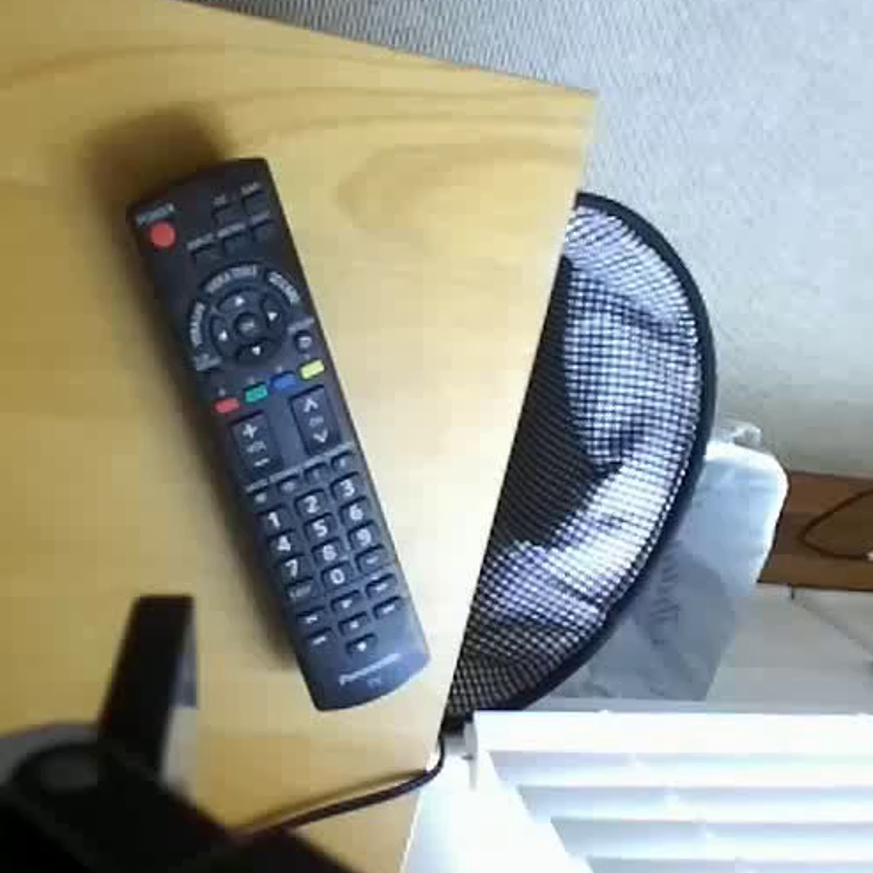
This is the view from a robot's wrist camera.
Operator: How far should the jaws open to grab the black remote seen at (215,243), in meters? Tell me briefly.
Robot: The estimated width of the black remote seen at (215,243) is 0.046 m.
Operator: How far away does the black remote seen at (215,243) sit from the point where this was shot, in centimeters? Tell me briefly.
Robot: The black remote seen at (215,243) lies at roughly 42.0 cm from the camera.
